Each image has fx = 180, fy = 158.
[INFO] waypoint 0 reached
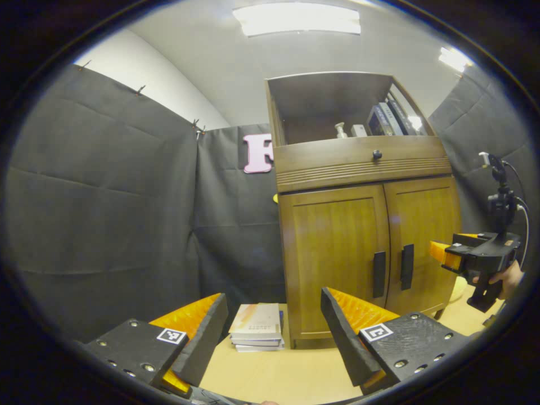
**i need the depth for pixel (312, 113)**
36.5cm.

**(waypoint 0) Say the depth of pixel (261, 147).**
51.6cm.

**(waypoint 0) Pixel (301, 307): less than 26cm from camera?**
Yes.

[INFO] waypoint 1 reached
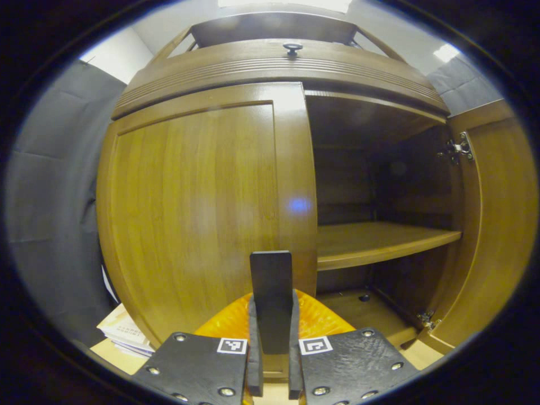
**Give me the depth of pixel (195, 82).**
14.8cm.

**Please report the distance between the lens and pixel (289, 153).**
13.7cm.

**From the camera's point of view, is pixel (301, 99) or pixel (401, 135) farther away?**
Pixel (401, 135).

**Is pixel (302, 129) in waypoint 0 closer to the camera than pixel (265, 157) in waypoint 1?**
No.

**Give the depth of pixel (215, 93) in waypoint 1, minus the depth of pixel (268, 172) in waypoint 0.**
-36.2cm.

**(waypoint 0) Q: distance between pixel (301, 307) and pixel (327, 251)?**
8.3cm.

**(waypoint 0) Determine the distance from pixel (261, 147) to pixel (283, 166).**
34.4cm.

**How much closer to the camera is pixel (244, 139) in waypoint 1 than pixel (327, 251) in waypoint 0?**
4.0cm.

